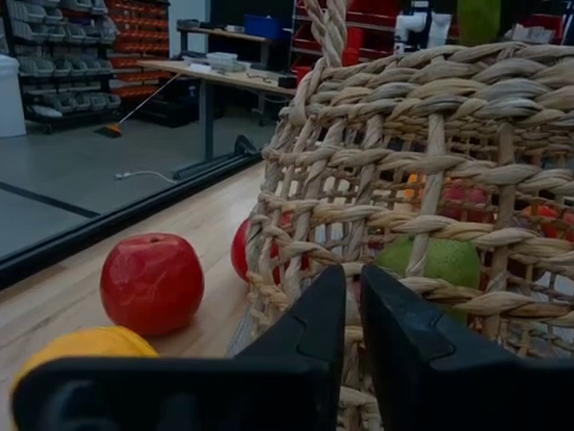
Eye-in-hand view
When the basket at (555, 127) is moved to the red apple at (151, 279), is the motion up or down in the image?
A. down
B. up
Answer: A. down
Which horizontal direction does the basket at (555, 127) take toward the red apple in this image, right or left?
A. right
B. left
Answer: B. left
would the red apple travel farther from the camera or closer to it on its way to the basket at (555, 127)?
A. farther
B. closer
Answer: B. closer
